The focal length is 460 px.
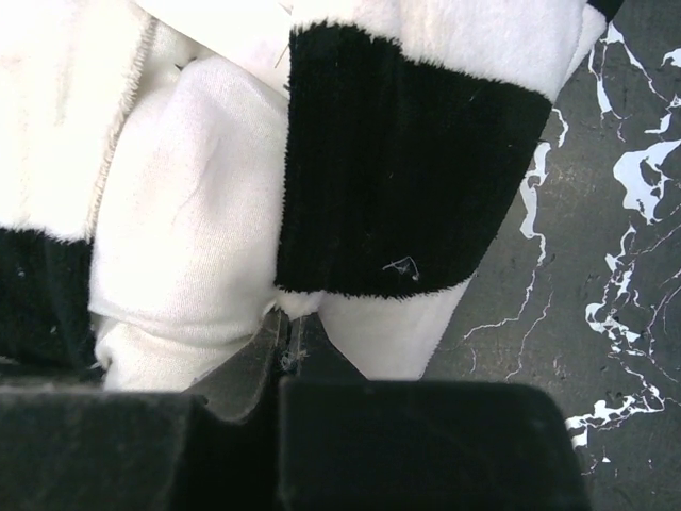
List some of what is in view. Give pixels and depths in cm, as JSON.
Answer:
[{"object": "white pillow", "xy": [184, 224], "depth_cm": 11.4}]

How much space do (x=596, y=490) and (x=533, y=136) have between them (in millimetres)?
244

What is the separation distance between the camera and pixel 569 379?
270 millimetres

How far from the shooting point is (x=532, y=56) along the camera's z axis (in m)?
0.122

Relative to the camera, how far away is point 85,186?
4.59 inches

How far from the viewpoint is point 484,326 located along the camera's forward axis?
275mm

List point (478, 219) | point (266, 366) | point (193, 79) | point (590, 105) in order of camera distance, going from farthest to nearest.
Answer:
point (590, 105), point (478, 219), point (193, 79), point (266, 366)

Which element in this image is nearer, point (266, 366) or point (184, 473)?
point (184, 473)

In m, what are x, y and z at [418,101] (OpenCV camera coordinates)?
(0.020, -0.039, 0.119)

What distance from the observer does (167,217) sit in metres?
0.114

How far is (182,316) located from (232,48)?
0.069 m

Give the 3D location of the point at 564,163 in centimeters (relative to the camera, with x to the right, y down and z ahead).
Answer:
(12.1, -5.0, 25.6)

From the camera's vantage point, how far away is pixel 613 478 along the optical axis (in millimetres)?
273

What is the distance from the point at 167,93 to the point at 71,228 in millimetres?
44

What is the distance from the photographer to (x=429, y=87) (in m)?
0.118

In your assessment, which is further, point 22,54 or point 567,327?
point 567,327

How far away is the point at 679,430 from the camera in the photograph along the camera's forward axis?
0.263 m

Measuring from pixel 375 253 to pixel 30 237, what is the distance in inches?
3.81
